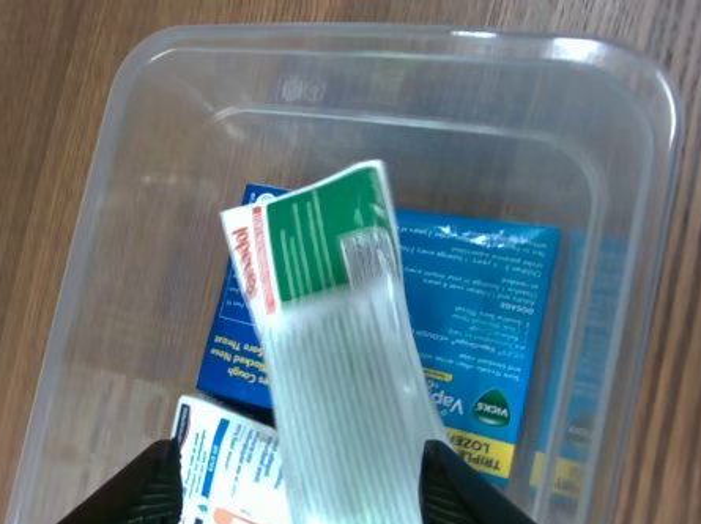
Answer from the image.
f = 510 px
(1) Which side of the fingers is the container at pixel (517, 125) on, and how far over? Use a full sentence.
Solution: Seen from the wrist camera, the container is offset from the fingertips by 8.2 centimeters right.
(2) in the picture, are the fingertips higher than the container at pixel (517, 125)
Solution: No.
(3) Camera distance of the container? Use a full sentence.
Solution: The scene depth at the container is 19.5 centimeters.
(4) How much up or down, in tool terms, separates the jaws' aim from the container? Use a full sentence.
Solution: In the gripper's frame, the container sits relative to its pointing line, up or down, at 4.1 centimeters up.
